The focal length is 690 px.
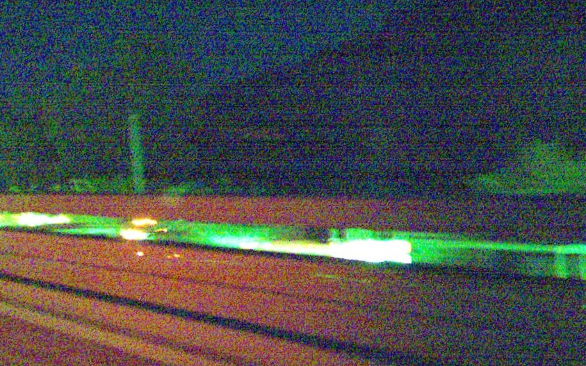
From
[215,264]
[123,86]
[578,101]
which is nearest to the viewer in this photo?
[215,264]

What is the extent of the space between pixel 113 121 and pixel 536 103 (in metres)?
52.9

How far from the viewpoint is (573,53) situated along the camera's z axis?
3822cm

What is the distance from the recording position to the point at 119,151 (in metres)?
81.8

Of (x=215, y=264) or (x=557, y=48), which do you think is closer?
(x=215, y=264)

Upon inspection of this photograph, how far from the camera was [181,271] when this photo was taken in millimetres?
20801

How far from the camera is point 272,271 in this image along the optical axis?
75.3ft

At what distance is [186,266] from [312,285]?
3.76m

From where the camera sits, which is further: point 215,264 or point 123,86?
point 123,86

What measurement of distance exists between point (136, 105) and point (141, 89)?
2.70 metres

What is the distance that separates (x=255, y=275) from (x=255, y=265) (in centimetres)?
32

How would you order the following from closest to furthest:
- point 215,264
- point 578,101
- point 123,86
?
point 215,264 < point 578,101 < point 123,86

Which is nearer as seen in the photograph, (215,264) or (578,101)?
(215,264)

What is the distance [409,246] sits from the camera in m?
3.08

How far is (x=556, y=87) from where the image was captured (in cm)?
4341

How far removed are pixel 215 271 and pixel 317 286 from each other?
320 cm

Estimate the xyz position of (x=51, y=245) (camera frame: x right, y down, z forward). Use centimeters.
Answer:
(-525, 133, 1598)

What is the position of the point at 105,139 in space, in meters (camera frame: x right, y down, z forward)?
(-20.92, -4.78, 81.21)

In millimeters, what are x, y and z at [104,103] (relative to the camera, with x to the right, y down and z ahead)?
(-20869, -8682, 80824)

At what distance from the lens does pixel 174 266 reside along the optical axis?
21036mm

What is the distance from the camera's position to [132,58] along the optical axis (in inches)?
3234

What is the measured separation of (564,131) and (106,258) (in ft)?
121

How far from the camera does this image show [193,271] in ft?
68.8
